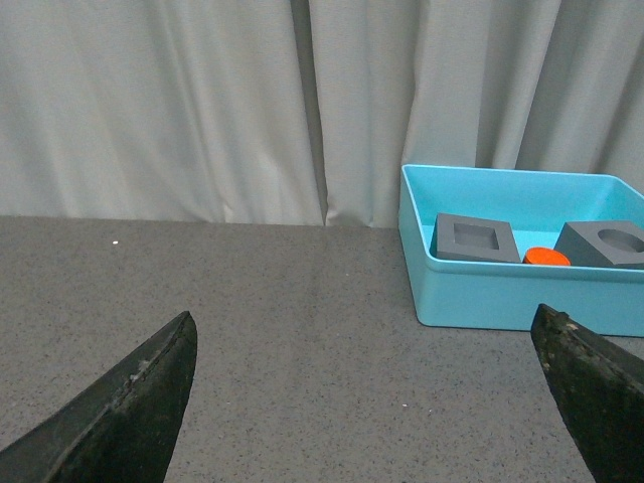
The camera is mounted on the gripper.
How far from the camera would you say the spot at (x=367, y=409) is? 37.7 centimeters
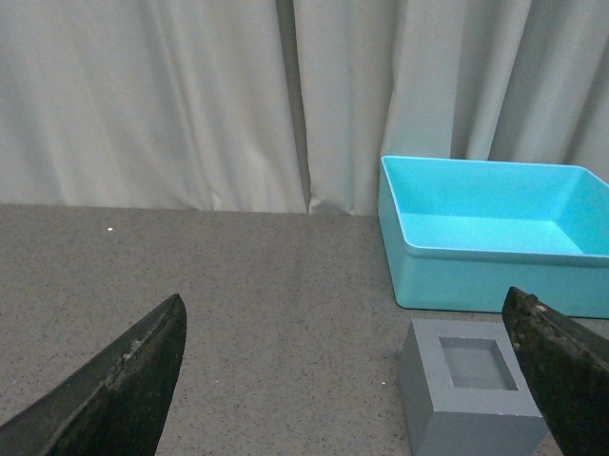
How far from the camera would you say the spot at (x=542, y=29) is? 51.0 centimeters
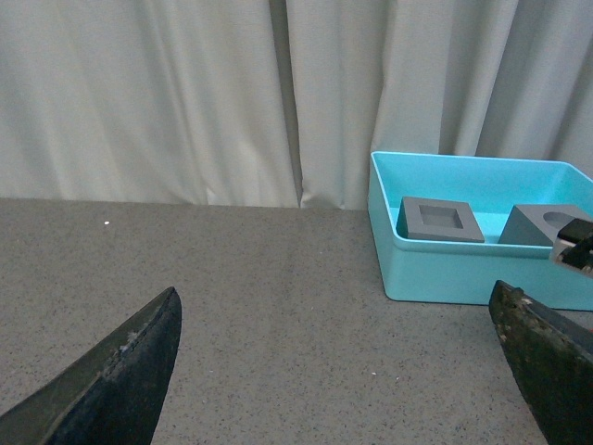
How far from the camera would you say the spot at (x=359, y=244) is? 56.6 centimeters
